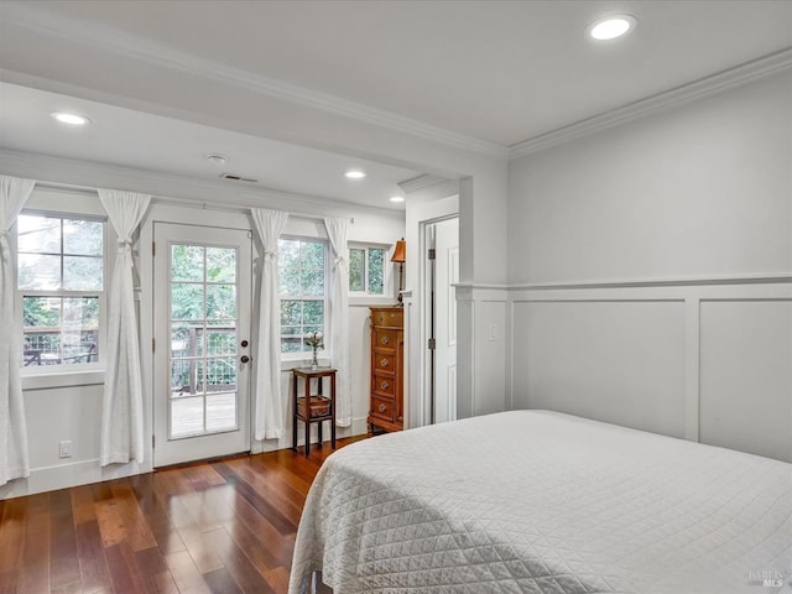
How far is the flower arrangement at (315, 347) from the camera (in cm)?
454.7
